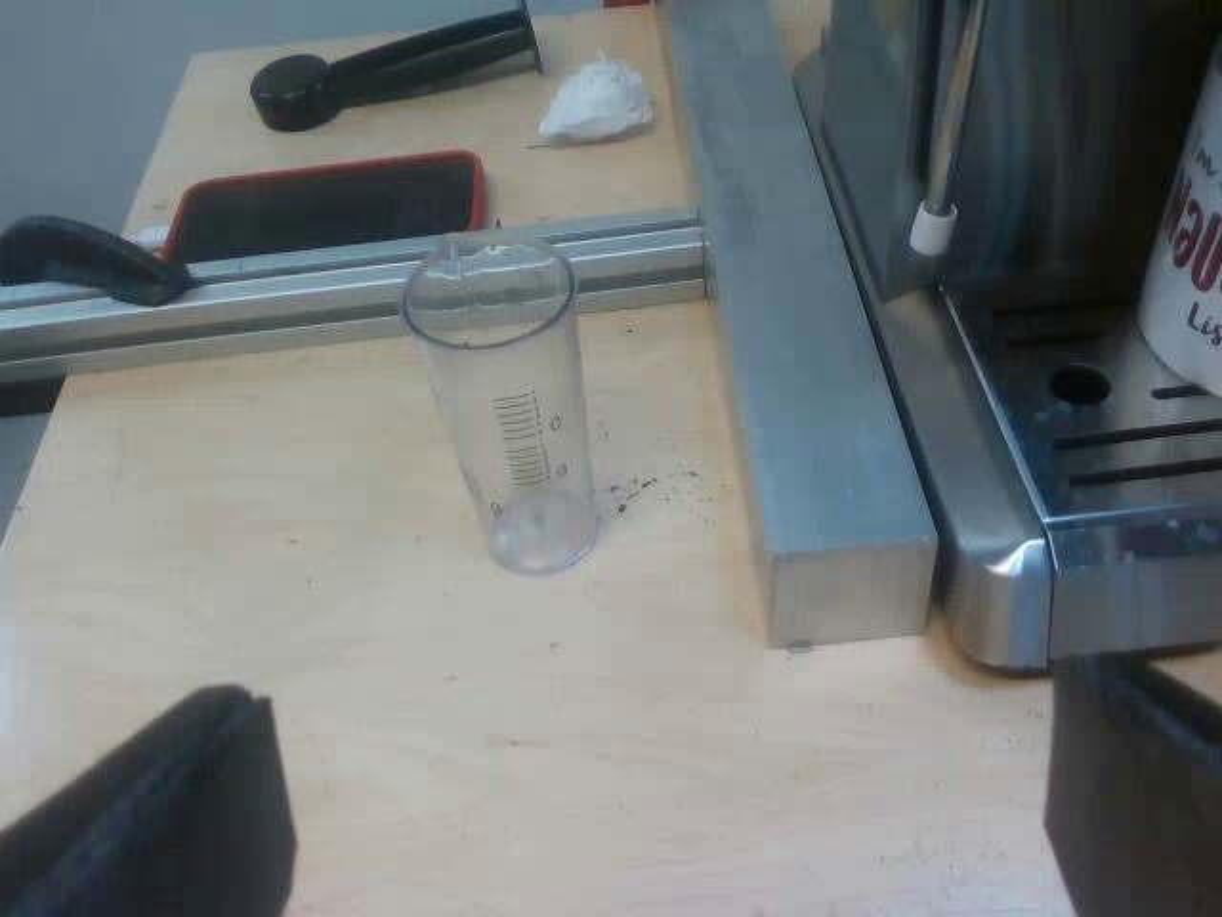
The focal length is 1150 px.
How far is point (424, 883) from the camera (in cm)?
33.8
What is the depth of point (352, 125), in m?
0.618
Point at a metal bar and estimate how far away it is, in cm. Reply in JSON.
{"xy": [793, 325], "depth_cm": 41.1}
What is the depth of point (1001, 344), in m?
0.389
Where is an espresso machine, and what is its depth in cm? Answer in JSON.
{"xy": [1039, 134], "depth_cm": 37.1}
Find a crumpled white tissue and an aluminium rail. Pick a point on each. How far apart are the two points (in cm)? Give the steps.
Crumpled white tissue: pixel (598, 98), depth ≈ 57.8 cm
Aluminium rail: pixel (287, 287), depth ≈ 49.0 cm
Difference across the image ≈ 16.9 cm
Depth difference = 57.8 - 49.0 = 8.8 cm
Total distance = sqrt(difference across the image^2 + depth difference^2) = sqrt(16.9^2 + 8.8^2) = 19.1 cm
